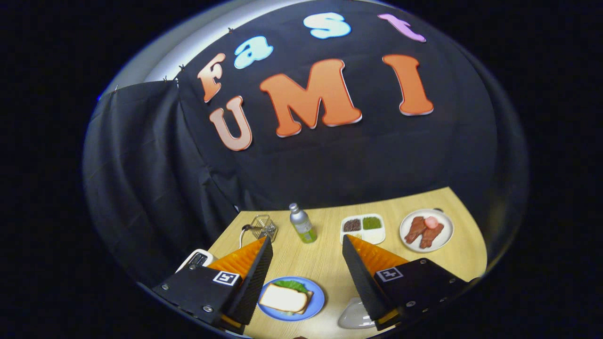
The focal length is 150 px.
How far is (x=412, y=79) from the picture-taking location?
13.02 inches

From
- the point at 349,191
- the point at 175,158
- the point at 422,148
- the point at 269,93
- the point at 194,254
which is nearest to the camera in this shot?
the point at 194,254

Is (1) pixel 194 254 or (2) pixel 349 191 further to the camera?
(2) pixel 349 191

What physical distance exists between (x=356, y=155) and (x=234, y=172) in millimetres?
834

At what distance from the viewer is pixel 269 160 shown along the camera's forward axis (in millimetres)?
752

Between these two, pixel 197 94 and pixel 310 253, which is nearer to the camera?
pixel 310 253

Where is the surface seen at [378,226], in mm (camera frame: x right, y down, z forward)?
(263, 210, 487)

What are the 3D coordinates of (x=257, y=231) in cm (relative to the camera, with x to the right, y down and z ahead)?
(-20.3, 27.2, 58.9)

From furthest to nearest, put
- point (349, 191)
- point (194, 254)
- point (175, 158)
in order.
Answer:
1. point (175, 158)
2. point (349, 191)
3. point (194, 254)

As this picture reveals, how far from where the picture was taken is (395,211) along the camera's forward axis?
0.525 metres

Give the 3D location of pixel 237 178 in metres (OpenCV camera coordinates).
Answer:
(-0.499, 0.022, 1.050)

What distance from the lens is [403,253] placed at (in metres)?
0.341

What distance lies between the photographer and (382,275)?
0.064 m

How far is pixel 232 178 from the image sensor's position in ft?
3.494

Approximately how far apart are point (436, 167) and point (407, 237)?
0.342m

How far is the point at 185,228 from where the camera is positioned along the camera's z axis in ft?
2.456

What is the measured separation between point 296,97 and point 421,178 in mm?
627

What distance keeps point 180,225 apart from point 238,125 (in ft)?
2.749

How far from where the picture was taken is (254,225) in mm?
710

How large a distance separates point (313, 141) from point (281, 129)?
152 millimetres

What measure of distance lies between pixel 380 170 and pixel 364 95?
33.0 centimetres

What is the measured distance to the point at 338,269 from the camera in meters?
0.380
